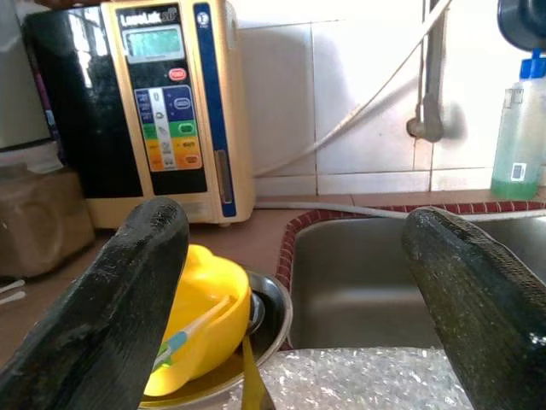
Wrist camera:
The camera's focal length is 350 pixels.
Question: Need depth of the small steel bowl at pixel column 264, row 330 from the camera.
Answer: 0.257 meters.

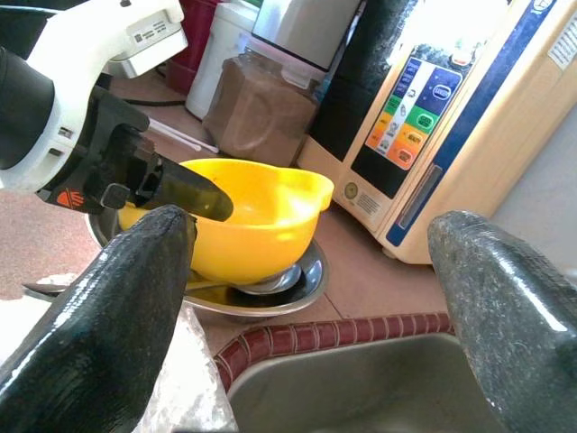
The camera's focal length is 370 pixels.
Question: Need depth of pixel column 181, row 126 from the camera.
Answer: 0.507 meters.

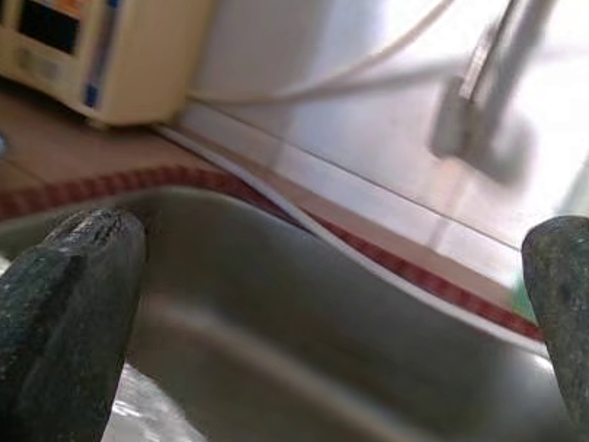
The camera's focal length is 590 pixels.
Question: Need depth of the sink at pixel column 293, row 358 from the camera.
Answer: 0.557 meters.

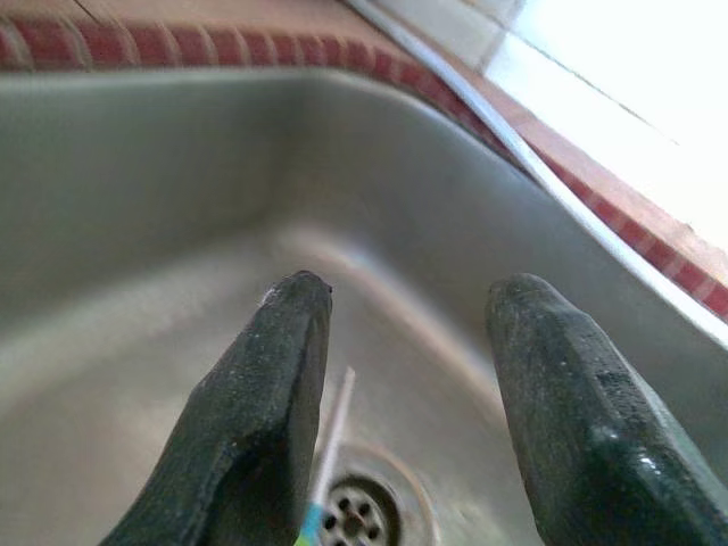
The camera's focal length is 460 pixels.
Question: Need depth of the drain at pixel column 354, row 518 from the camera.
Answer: 0.257 meters.

